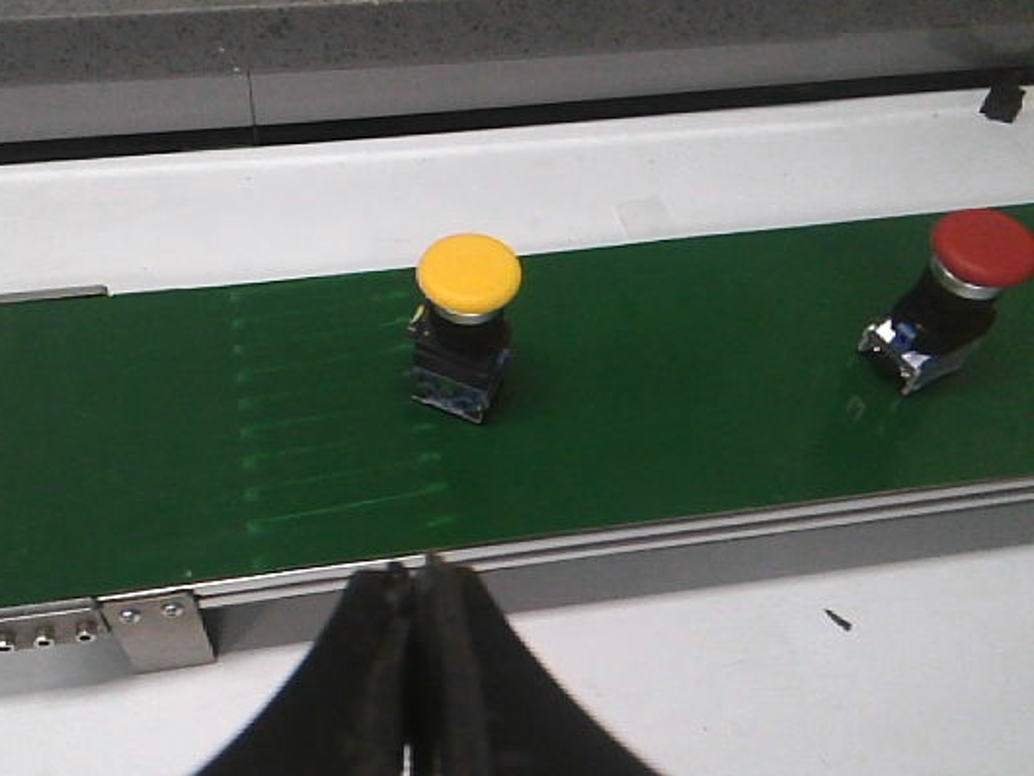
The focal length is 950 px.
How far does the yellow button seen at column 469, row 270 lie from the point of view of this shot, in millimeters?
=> 349 millimeters.
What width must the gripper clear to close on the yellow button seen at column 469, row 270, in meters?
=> 0.037 meters.
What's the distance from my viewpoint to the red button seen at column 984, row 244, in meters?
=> 0.362 meters.
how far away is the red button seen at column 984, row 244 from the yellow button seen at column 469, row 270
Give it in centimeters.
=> 19.5 centimeters.
